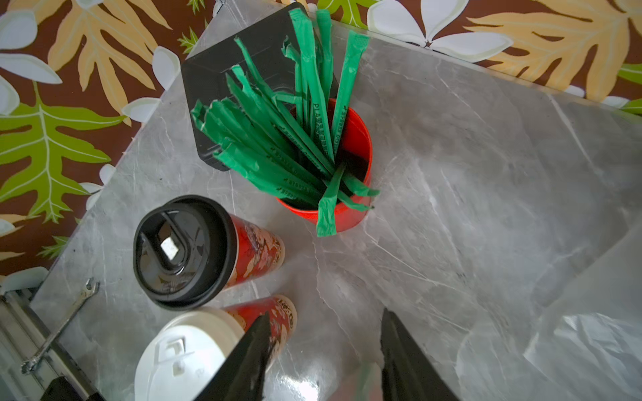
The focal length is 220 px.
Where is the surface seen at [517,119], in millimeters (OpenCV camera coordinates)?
(284, -108, 323)

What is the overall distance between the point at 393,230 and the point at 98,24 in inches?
22.92

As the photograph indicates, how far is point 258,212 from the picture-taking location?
0.37 metres

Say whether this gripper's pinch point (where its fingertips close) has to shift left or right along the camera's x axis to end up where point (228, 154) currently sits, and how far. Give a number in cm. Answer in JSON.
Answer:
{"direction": "left", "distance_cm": 6.2}

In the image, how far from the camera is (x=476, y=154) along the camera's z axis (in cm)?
32.3

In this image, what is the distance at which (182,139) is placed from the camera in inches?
16.91

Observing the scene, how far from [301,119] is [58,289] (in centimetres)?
54.9

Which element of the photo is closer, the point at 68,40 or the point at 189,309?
the point at 189,309

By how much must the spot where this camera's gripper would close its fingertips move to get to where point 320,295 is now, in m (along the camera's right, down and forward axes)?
(0.001, 0.077, 0.228)

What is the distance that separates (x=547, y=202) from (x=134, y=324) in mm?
636

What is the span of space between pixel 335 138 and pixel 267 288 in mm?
232

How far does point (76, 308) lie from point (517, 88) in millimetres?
791

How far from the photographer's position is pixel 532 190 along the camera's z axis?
0.30 m

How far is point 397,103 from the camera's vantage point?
1.187ft

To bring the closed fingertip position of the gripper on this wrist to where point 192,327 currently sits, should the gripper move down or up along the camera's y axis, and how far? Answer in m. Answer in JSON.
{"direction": "down", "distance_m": 0.035}

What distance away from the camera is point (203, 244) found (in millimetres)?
173

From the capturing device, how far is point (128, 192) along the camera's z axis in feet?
1.40

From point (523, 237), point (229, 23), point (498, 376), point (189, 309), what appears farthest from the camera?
point (229, 23)

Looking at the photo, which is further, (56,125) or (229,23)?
(229,23)

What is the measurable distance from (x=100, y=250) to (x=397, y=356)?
0.55 metres

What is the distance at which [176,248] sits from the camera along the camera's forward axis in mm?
178

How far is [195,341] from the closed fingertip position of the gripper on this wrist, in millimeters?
117

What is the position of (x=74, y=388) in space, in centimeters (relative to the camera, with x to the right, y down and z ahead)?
(-39.6, 28.4, 36.4)

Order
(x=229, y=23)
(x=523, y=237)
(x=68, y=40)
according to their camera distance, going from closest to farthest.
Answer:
(x=523, y=237) < (x=68, y=40) < (x=229, y=23)

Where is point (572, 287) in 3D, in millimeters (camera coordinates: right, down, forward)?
(276, 90, 245)

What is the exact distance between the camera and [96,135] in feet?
1.47
